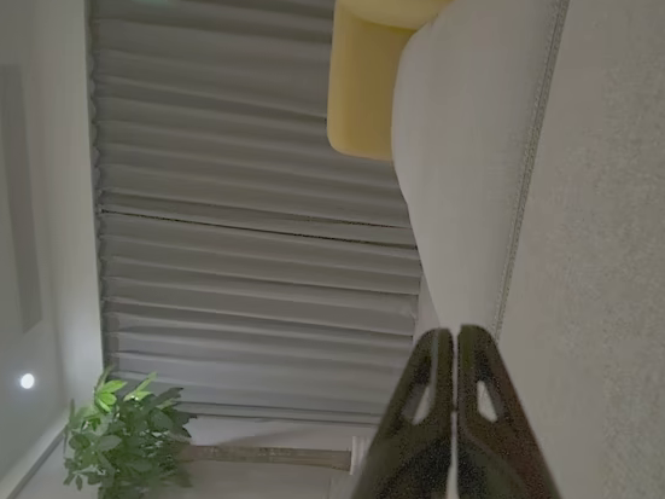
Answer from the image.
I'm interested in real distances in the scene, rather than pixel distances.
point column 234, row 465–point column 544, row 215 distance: 3.6 m
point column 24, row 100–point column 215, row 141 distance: 1.0 m
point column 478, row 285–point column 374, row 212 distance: 3.2 m
